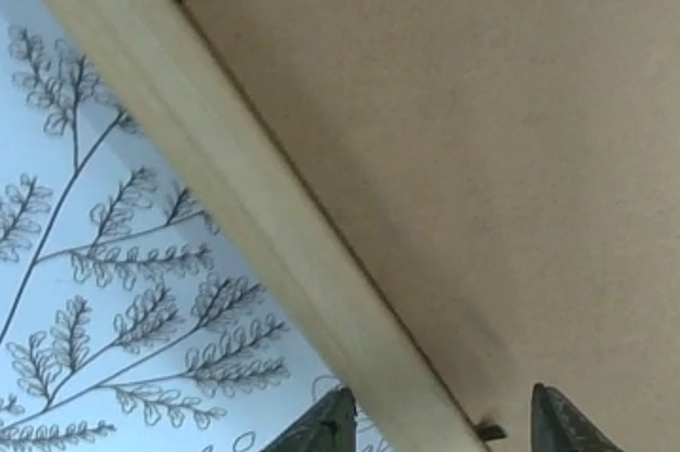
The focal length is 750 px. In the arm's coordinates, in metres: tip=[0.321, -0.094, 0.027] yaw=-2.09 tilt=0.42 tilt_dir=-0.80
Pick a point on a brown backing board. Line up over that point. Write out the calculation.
Brown backing board: pixel (673, 137)
Where the gripper would land: (436, 388)
Error right in the picture ≈ 0.047 m
Error up in the picture ≈ 0.050 m
Picture right, in the arm's axes = (cos(yaw), sin(yaw)) = (cos(-2.09), sin(-2.09)) = (-0.496, -0.868)
Picture up, in the arm's axes = (-sin(yaw), cos(yaw)) = (0.868, -0.496)
Move = error right × picture right + error up × picture up = 0.047 × (-0.496, -0.868) + 0.050 × (0.868, -0.496) = (0.020, -0.066) m
New position = tip + move = (0.321, -0.094) + (0.020, -0.066) = (0.341, -0.160) m
Length of the move = √(0.020² + (-0.066)²) = 0.069 m
Lined up before moving (within 0.02 m)? 0.069 ≥ 0.02, so no
